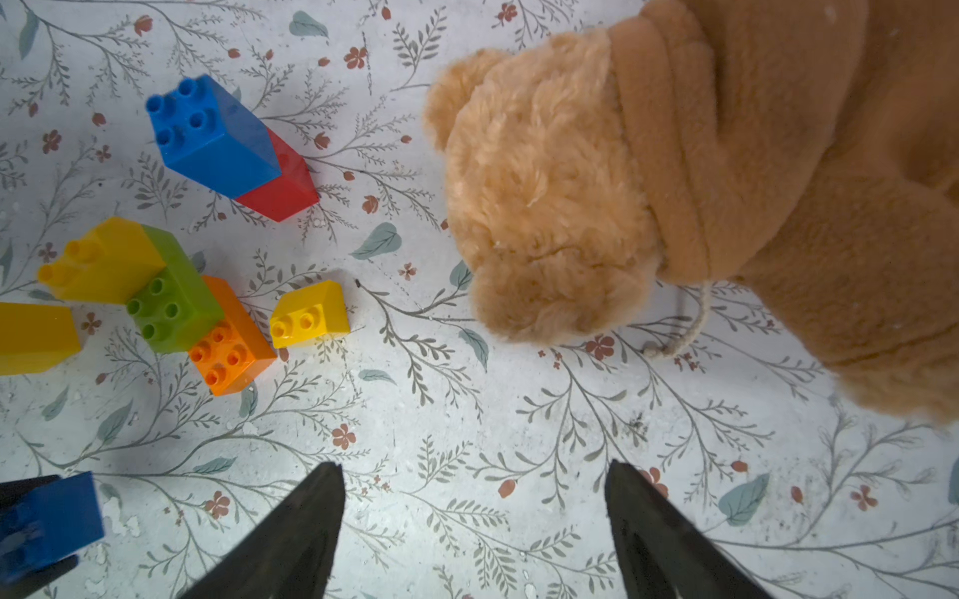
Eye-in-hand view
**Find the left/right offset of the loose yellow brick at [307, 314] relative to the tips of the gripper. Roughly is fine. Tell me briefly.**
Roughly 9 cm left for the loose yellow brick at [307, 314].

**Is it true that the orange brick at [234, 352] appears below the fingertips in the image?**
No.

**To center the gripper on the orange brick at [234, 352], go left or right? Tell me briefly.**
My answer: left.

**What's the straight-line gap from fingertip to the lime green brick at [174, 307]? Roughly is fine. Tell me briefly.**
Approximately 19 cm.

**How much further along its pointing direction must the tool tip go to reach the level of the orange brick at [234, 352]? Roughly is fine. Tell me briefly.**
Approx. 10 cm.

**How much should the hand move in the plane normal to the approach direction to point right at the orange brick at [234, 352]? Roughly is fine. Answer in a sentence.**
Aligning the claw with the orange brick at [234, 352] in the gripper's own frame takes 14 cm left and 3 cm down.

